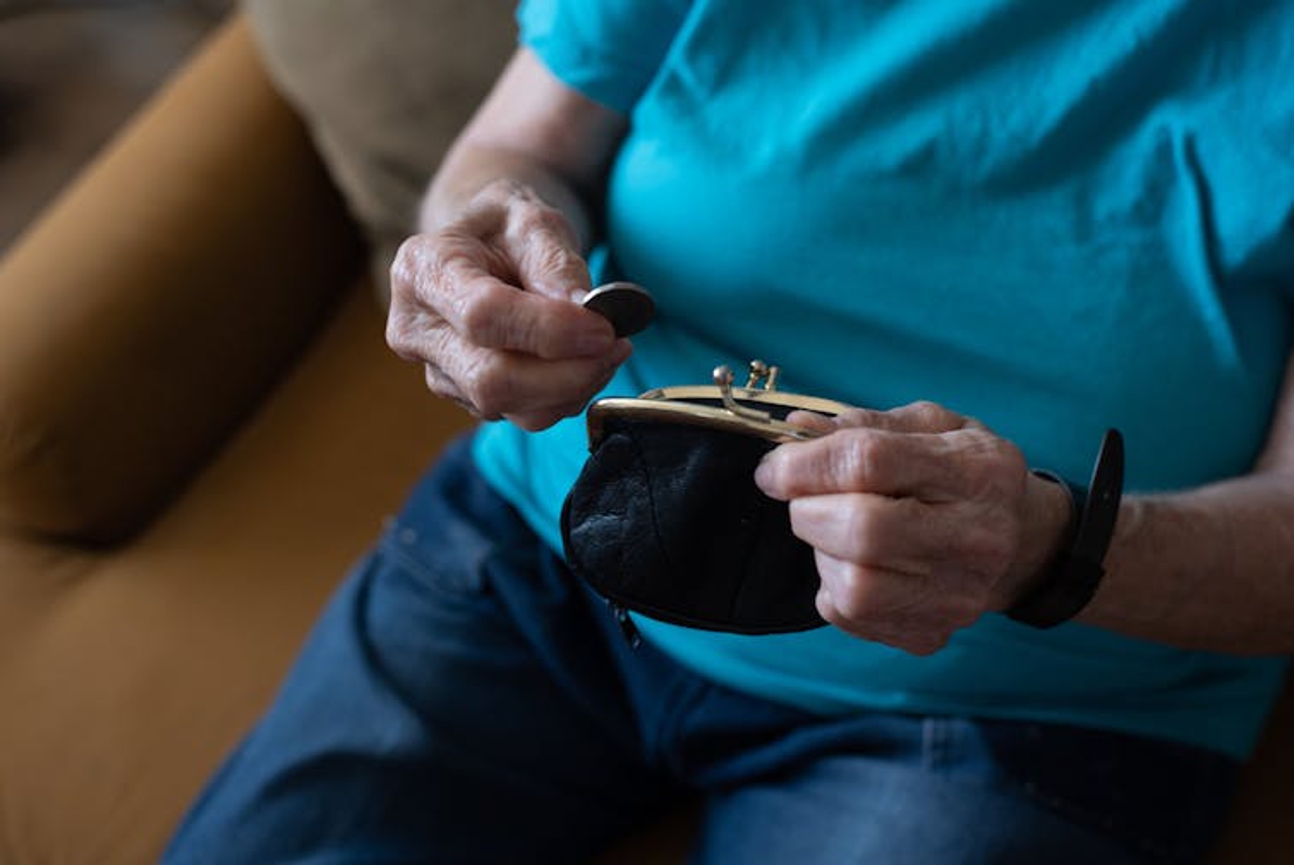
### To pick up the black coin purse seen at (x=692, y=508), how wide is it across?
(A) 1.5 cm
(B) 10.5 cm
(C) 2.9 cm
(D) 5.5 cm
(B)

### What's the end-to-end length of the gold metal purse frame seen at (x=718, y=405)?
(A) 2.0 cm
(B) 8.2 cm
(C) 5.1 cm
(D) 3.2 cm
(B)

